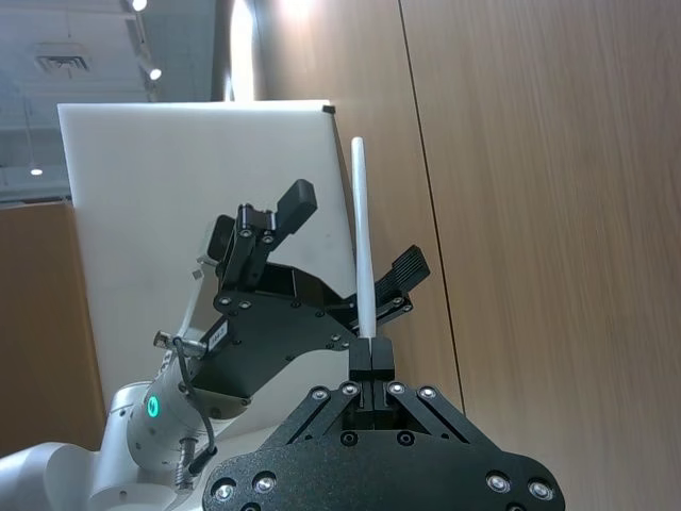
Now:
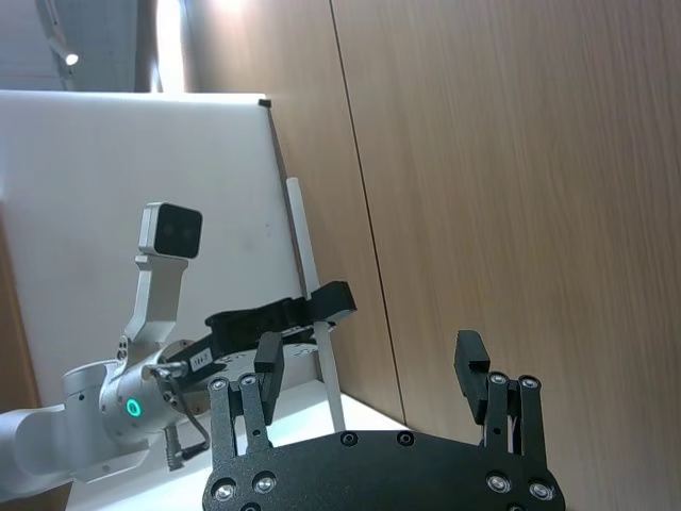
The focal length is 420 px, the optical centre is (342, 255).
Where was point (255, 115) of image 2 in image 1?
[319, 122]
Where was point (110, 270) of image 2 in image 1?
[172, 278]
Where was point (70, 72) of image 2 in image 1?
[154, 86]
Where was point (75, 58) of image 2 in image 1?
[158, 72]
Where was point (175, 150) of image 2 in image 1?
[238, 159]
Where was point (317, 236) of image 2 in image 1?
[379, 249]
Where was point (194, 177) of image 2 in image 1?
[256, 185]
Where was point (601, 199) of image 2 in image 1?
out of view
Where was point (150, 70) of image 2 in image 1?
[224, 81]
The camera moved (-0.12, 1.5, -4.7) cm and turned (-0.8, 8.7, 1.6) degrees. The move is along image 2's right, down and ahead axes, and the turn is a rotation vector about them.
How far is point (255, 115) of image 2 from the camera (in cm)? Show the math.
In image 1: (319, 122)
Lens distortion: small
Without the rotation = (319, 122) rotated by (0.8, -8.7, -1.6) degrees = (250, 114)
Shift in x = 250 - 255 = -5 px, too small to triangulate
Estimated depth ≈ 95.2 cm
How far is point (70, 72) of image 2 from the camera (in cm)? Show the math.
In image 1: (154, 86)
Lens distortion: small
Without the rotation = (154, 86) rotated by (0.8, -8.7, -1.6) degrees = (64, 71)
Shift in x = 64 - 70 = -6 px, too small to triangulate
Estimated depth ≈ 305.2 cm
